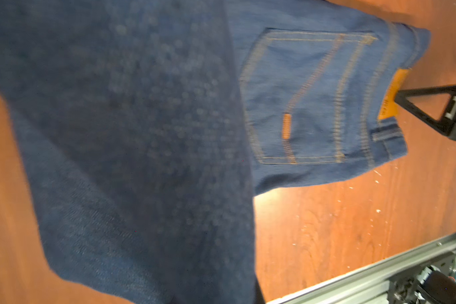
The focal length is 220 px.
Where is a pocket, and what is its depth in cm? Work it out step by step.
Position in the image: (300, 66)
Edges: (305, 163), (308, 31)
Apparent span = sqrt((308 - 305)**2 + (163 - 31)**2) = 132 px
Physical span ~ 14.9 cm
Depth = focal length * physical span / apparent span = 220 * 14.9 / 132 = 24.8 cm
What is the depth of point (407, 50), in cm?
30.1
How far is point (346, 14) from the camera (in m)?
0.257
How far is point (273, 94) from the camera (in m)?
0.255
